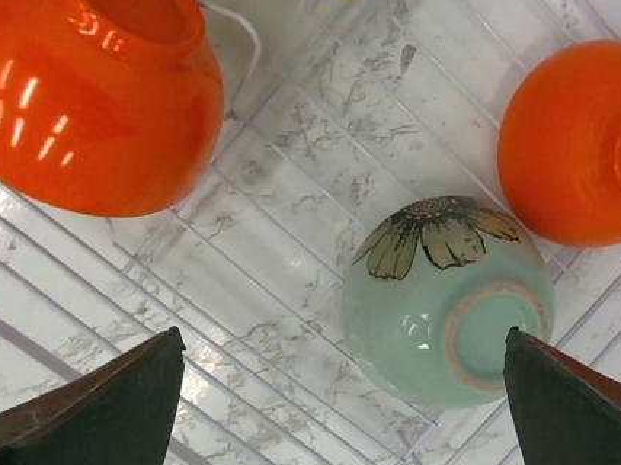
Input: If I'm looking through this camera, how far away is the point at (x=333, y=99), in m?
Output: 0.316 m.
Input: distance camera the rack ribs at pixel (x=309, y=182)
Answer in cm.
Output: 32.2 cm.
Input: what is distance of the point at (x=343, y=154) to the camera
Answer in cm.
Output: 32.1 cm.
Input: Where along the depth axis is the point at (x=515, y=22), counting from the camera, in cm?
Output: 31.9 cm.
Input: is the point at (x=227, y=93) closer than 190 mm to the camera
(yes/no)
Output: No.
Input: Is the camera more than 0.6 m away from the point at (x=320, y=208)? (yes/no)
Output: No.
